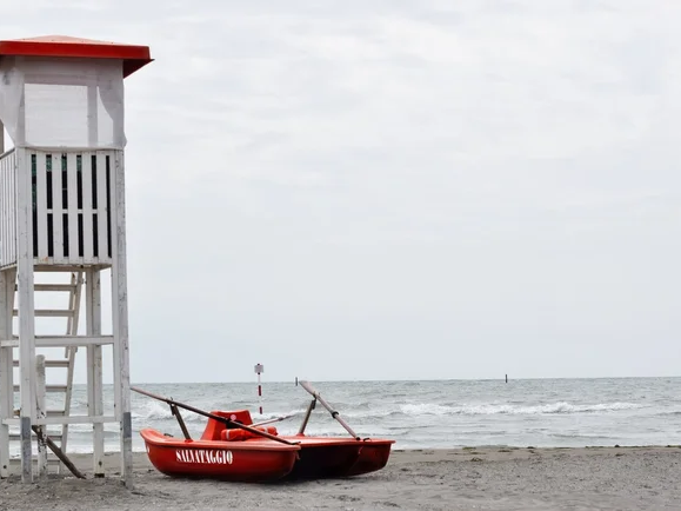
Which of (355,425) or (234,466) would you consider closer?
(234,466)

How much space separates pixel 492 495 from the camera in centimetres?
1167

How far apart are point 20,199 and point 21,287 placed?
855 millimetres

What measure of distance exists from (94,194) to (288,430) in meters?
19.1

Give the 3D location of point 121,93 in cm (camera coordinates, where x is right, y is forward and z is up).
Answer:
(-222, 1131, 164)

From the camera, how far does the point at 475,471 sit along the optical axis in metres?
14.5

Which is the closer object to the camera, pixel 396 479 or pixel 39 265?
pixel 39 265

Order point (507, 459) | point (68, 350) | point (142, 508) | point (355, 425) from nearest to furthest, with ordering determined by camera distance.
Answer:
point (142, 508) < point (68, 350) < point (507, 459) < point (355, 425)

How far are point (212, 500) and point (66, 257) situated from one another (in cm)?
281

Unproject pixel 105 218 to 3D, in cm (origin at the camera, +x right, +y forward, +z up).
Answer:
(-234, 1109, 37)

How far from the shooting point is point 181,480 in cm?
1349

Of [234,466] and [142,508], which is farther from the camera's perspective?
[234,466]

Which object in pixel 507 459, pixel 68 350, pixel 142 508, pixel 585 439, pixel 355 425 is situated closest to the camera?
pixel 142 508

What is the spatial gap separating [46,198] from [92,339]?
4.86 ft

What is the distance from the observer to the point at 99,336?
1127 centimetres

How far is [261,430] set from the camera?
44.4 ft

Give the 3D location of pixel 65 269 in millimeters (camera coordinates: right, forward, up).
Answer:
(-2944, 11917, -145)

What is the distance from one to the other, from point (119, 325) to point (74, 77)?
2.52 m

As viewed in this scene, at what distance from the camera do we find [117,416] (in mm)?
11344

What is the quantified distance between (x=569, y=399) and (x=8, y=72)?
142ft

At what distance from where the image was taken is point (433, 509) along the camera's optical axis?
10591 millimetres

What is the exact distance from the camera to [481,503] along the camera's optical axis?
36.0ft

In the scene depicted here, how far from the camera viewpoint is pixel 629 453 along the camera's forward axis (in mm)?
17655
